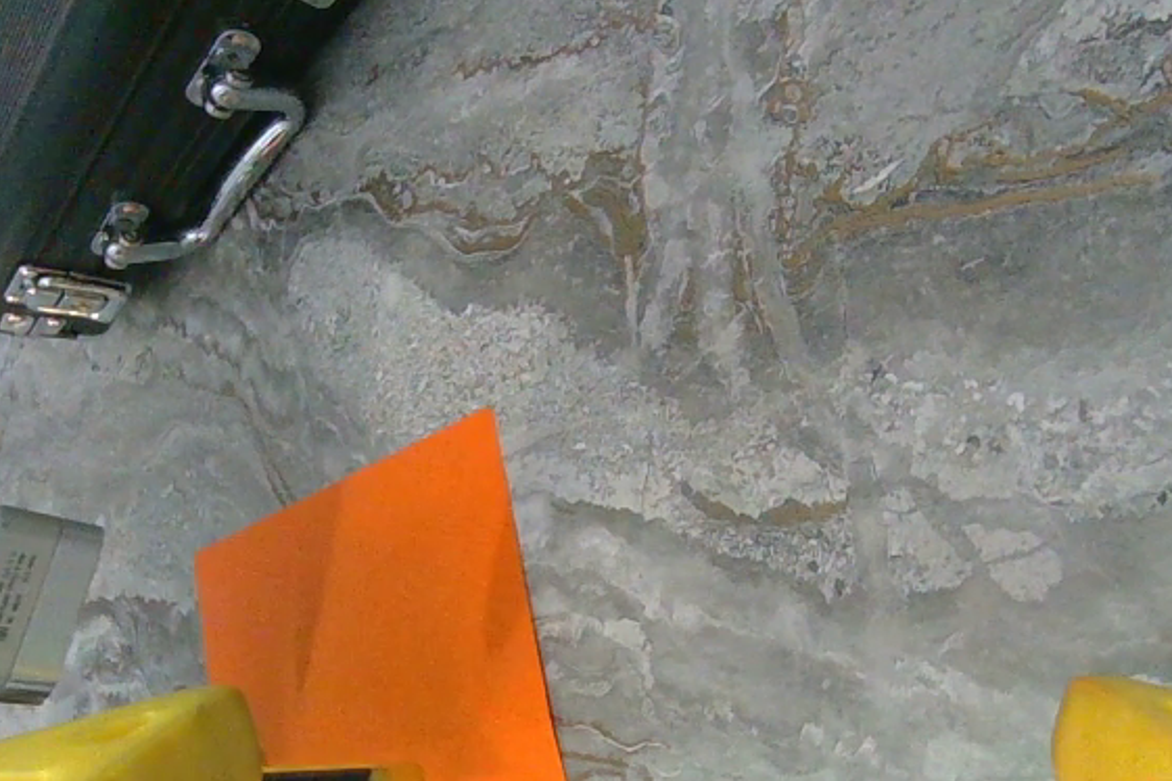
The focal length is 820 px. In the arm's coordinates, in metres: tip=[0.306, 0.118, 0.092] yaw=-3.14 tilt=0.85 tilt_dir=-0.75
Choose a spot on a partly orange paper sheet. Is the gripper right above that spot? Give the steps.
Partly orange paper sheet: pixel (368, 621)
Going straight down, the gripper lands at: (917, 629)
Error right in the picture ≈ -0.178 m
Error up in the picture ≈ -0.013 m
Picture right, in the arm's axes = (cos(yaw), sin(yaw)) = (cos(-3.14), sin(-3.14)) = (-1.000, -0.002)
Picture up, in the arm's axes = (-sin(yaw), cos(yaw)) = (0.002, -1.000)
Move = error right × picture right + error up × picture up = -0.178 × (-1.000, -0.002) + (-0.013) × (0.002, -1.000) = (0.178, 0.013) m
Target = tip + move = (0.306, 0.118) + (0.178, 0.013) = (0.484, 0.131) m
Length of the move = √(0.178² + 0.013²) = 0.178 m
Lined up (within 0.02 m)? 0.178 ≥ 0.02, so no
